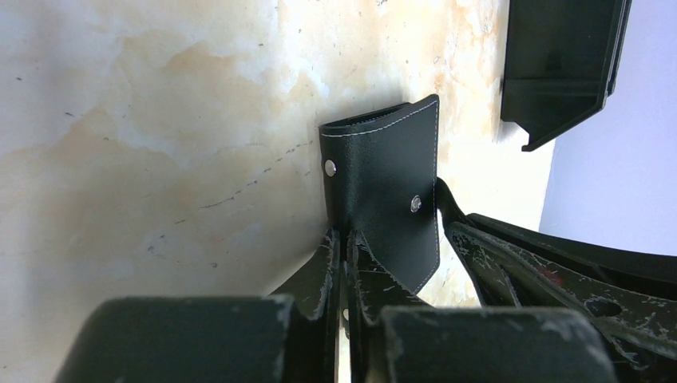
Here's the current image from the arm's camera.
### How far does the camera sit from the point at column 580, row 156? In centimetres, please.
63.7 cm

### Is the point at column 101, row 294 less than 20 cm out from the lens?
yes

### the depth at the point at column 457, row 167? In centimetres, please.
26.0 cm

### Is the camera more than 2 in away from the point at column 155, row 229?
yes

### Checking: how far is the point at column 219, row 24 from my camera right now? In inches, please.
3.8 in

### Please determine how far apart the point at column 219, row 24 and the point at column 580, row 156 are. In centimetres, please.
72.1 cm

